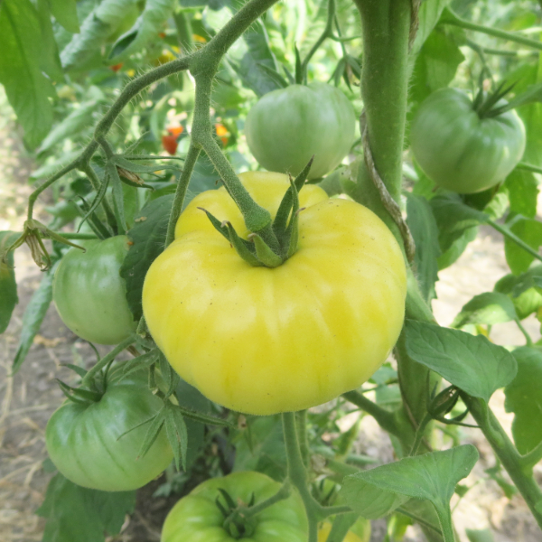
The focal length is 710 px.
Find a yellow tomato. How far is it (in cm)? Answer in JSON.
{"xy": [276, 305], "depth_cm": 24.0}
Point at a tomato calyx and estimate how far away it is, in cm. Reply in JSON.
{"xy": [273, 234], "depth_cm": 25.6}
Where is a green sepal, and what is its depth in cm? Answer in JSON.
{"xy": [289, 200], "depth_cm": 24.8}
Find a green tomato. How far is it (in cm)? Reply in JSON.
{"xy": [102, 433], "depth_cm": 35.7}
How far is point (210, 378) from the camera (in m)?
0.24
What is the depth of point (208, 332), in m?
0.24
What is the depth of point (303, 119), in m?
0.38
